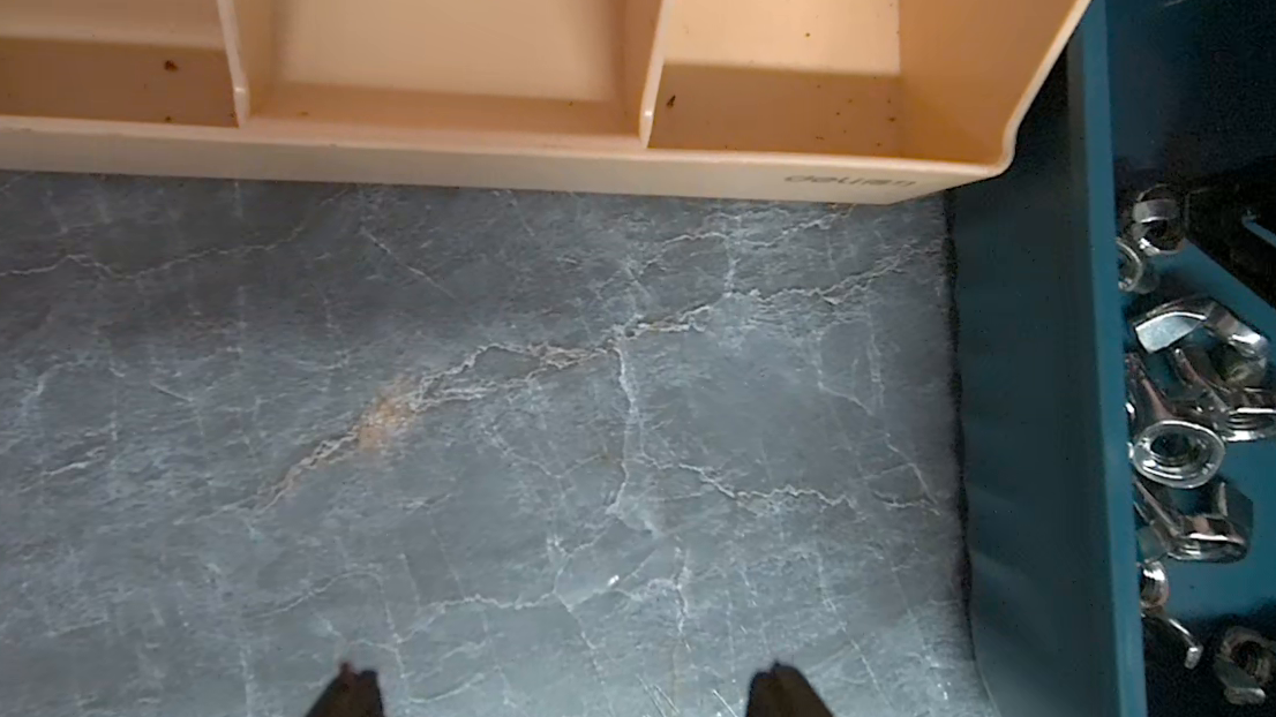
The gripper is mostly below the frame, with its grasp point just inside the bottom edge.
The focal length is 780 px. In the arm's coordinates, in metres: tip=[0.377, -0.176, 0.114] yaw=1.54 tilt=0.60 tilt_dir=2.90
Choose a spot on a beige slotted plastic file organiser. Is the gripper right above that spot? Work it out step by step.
Beige slotted plastic file organiser: pixel (447, 143)
Where the gripper would land: (506, 525)
Offset right in the image ~ -0.016 m
Offset up in the image ~ 0.081 m
Image right, in the arm's axes = (cos(yaw), sin(yaw)) = (cos(1.54), sin(1.54)) = (0.031, 1.000)
Image up, in the arm's axes = (-sin(yaw), cos(yaw)) = (-1.000, 0.031)
Move = offset right * image right + offset up * image up = -0.016 * (0.031, 1.000) + 0.081 * (-1.000, 0.031) = (-0.081, -0.013) m
Target = tip + move = (0.377, -0.176) + (-0.081, -0.013) = (0.296, -0.189) m
Distance to move = sqrt((-0.081)**2 + (-0.013)**2) = 0.082 m
Lined up (within 0.02 m)? 0.082 >= 0.02, so no
